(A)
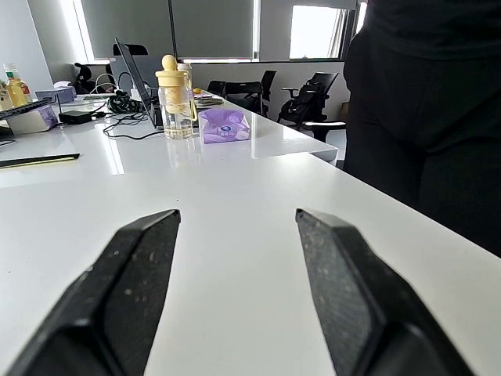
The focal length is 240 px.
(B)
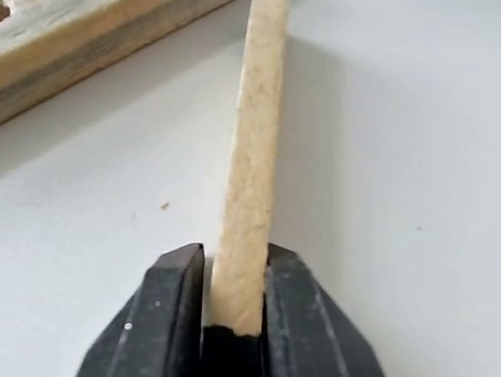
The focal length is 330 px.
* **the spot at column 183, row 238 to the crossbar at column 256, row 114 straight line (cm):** 4.2
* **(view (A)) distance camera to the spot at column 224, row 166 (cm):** 45.2
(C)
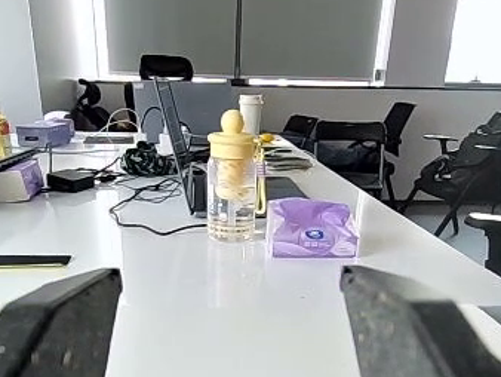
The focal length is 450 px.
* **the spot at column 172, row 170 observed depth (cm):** 114.7
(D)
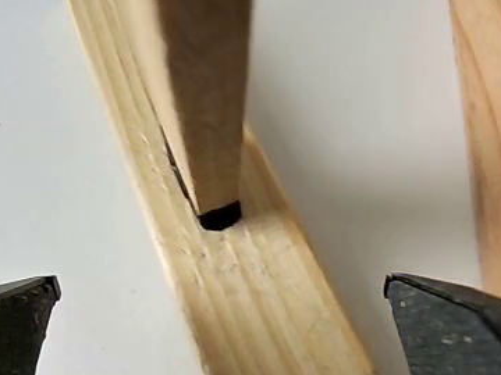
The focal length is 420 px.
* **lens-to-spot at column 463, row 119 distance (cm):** 15.4
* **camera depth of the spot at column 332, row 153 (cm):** 14.3
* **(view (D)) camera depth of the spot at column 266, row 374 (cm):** 9.2
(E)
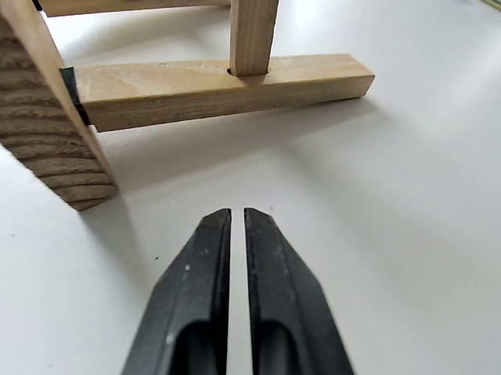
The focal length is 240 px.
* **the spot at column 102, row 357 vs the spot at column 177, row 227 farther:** spot at column 177, row 227
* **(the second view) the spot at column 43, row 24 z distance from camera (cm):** 10.7
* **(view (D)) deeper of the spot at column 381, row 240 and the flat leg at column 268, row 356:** spot at column 381, row 240
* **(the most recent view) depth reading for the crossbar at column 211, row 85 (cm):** 13.8
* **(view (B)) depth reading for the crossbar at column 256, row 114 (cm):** 10.2
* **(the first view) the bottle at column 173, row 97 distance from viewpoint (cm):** 58.0
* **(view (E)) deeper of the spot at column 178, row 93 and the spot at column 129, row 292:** spot at column 178, row 93
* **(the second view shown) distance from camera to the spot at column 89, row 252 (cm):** 9.6
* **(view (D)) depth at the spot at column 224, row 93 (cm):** 6.5
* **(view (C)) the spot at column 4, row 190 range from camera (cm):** 83.9
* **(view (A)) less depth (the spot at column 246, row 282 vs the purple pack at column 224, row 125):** spot at column 246, row 282
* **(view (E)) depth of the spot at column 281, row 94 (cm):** 16.2
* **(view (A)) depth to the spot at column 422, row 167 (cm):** 42.3
